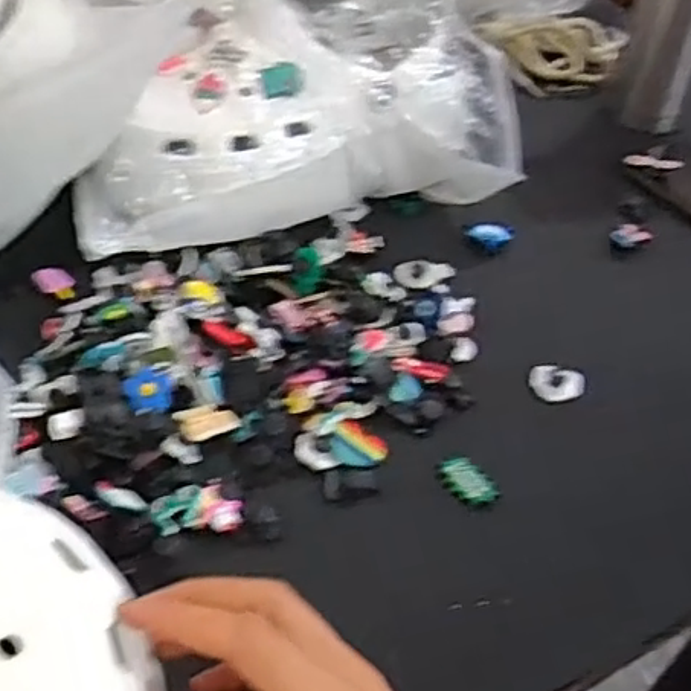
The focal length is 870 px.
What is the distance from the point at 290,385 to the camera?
1.531 feet

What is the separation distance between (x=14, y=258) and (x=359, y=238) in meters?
0.21

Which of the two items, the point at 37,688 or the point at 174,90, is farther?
the point at 174,90

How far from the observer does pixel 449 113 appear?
22.26 inches

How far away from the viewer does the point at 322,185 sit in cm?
56.6

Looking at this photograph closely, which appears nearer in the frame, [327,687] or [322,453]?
[327,687]

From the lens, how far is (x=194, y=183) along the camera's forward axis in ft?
1.72

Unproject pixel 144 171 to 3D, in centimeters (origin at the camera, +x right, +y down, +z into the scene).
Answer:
(-11.6, -9.9, 51.5)

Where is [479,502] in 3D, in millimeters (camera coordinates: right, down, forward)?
(67, 79, 428)

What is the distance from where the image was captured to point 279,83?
538mm

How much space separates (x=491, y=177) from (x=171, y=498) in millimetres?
295

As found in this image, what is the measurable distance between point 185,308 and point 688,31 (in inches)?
17.00

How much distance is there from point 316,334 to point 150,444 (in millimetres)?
117

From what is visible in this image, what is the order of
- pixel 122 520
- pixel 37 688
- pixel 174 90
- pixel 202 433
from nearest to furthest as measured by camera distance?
1. pixel 37 688
2. pixel 122 520
3. pixel 202 433
4. pixel 174 90

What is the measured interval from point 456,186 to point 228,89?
158 mm

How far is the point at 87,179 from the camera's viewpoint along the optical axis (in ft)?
1.72

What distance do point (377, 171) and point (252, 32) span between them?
0.11 m

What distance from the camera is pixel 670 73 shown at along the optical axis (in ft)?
2.22

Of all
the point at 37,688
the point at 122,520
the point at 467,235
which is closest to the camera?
the point at 37,688

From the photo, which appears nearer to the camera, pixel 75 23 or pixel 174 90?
pixel 75 23

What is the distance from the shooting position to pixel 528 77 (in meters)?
0.74

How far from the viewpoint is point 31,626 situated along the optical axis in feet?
0.91

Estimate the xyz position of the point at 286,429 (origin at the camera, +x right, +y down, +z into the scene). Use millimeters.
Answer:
(-31, 44, 449)
